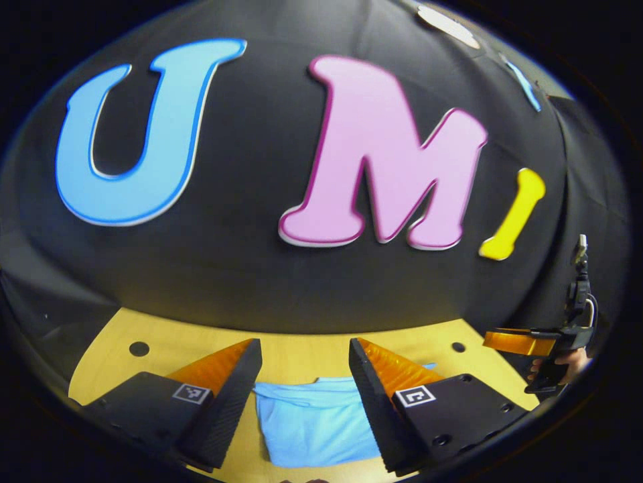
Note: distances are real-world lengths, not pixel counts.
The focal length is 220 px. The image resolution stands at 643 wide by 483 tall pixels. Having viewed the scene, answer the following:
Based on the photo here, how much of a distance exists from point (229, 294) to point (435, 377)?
359 mm

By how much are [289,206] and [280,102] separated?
151 mm

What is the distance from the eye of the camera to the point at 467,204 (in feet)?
1.046

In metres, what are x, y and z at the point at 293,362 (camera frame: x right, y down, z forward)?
(-0.057, 0.301, 0.398)

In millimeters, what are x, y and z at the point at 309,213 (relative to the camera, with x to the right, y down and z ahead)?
(-15, -40, 268)

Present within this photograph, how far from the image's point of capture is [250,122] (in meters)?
0.196

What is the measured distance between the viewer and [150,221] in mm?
248

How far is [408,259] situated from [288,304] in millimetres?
242

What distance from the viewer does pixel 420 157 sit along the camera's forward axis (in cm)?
25.9

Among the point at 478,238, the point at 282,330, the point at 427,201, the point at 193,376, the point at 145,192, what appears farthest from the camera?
the point at 282,330

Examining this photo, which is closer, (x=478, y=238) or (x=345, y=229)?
(x=345, y=229)

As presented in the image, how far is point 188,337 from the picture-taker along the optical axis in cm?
38.7

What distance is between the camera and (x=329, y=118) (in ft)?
0.697

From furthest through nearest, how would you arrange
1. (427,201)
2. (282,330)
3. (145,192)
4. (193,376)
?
(282,330) → (427,201) → (145,192) → (193,376)

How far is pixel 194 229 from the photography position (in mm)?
267

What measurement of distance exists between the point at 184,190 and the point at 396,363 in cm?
29.8

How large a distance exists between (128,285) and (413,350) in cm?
71.9

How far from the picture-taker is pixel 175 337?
1.226 feet

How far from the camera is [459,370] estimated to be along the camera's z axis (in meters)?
0.375

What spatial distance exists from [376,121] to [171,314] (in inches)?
22.55

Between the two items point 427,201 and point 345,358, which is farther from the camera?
point 345,358

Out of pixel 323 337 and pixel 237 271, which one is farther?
pixel 323 337

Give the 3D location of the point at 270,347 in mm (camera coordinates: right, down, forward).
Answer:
(-116, 278, 431)
